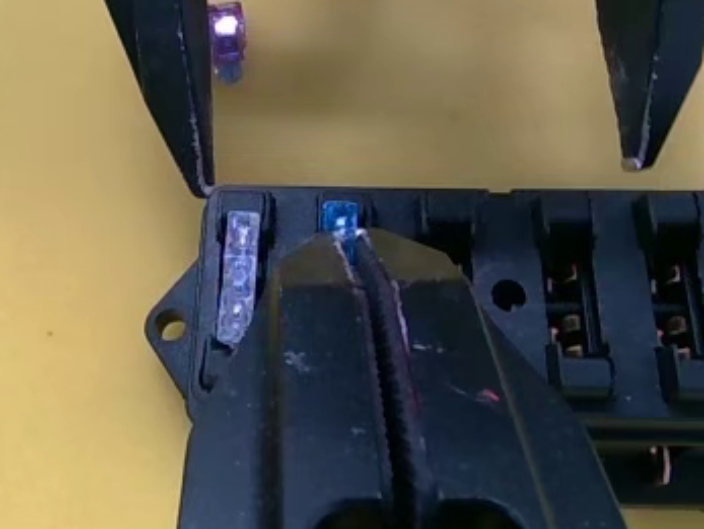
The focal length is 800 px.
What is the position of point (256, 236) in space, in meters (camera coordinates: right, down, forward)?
(-0.015, -0.005, 0.122)

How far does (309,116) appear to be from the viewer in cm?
15.8

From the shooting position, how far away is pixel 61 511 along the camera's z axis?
0.13m

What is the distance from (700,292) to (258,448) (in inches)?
3.27

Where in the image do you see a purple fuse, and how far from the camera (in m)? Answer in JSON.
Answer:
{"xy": [226, 37], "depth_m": 0.156}

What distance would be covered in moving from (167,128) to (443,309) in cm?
6.9

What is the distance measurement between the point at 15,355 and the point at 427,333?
0.10 m

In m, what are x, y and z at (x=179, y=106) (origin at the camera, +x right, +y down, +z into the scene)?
(-0.028, -0.026, 0.125)

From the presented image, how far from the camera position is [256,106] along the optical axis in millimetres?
159

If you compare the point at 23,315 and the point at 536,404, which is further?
the point at 23,315

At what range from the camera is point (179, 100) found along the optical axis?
0.12 metres

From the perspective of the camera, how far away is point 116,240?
0.15m

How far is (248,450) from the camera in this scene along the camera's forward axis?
2.50 inches

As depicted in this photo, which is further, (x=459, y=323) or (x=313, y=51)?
(x=313, y=51)

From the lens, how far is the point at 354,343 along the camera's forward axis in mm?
71

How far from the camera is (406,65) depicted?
6.44 inches

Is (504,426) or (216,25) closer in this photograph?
(504,426)

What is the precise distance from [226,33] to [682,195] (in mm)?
90
